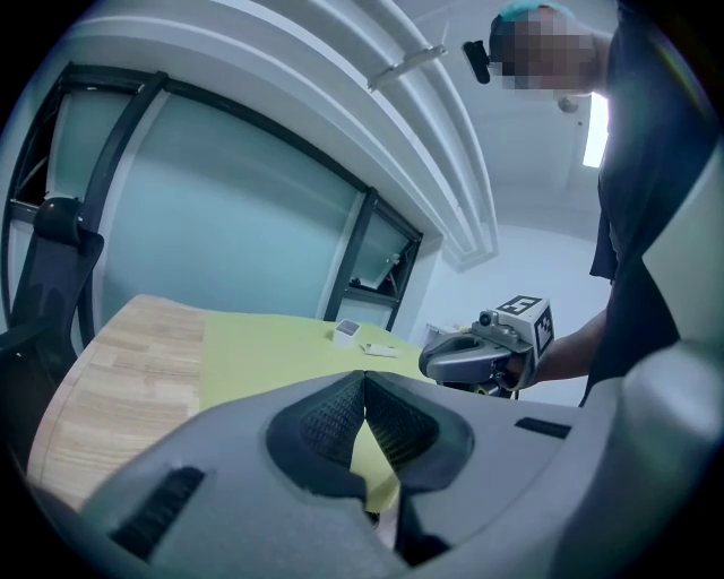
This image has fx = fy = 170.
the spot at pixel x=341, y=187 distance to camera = 118 centimetres
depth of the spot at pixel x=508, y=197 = 203 centimetres
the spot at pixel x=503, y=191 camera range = 208 centimetres
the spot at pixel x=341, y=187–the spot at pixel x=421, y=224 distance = 92 centimetres
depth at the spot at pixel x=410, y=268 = 194 centimetres
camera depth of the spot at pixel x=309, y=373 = 46 centimetres
